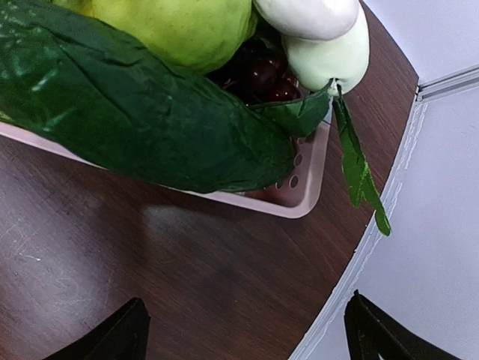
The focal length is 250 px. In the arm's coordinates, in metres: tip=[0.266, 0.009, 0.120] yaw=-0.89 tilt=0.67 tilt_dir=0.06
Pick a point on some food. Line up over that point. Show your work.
Food: pixel (304, 19)
Where the gripper would land: (188, 262)
Gap right in the image ≈ 0.014 m
Gap up in the image ≈ 0.115 m
Image right, in the arm's axes = (cos(yaw), sin(yaw)) = (cos(-0.89), sin(-0.89)) = (0.629, -0.777)
Image up, in the arm's axes = (-sin(yaw), cos(yaw)) = (0.777, 0.629)
Move = gap right · image right + gap up · image up = 0.014 · (0.629, -0.777) + 0.115 · (0.777, 0.629) = (0.098, 0.061) m
Target = tip + move = (0.266, 0.009) + (0.098, 0.061) = (0.364, 0.070) m
Distance to move = √(0.098² + 0.061²) = 0.115 m
Lined up already (within 0.02 m)? 0.115 ≥ 0.02, so no
